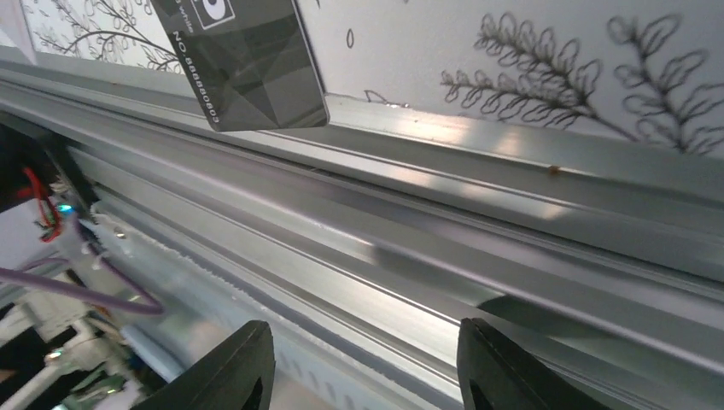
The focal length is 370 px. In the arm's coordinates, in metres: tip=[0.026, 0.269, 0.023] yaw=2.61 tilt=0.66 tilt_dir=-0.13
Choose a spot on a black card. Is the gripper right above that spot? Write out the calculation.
Black card: pixel (237, 38)
Where the gripper would land: (403, 297)
Error right in the picture ≈ -0.051 m
Error up in the picture ≈ 0.063 m
Picture right, in the arm's axes = (cos(yaw), sin(yaw)) = (cos(2.61), sin(2.61)) = (-0.862, 0.507)
Picture up, in the arm's axes = (-sin(yaw), cos(yaw)) = (-0.507, -0.862)
Move = error right × picture right + error up × picture up = -0.051 × (-0.862, 0.507) + 0.063 × (-0.507, -0.862) = (0.012, -0.080) m
Goal = tip + move = (0.026, 0.269) + (0.012, -0.080) = (0.038, 0.189) m
Length of the move = √(0.012² + (-0.080)²) = 0.081 m
Lined up (within 0.02 m)? 0.081 ≥ 0.02, so no
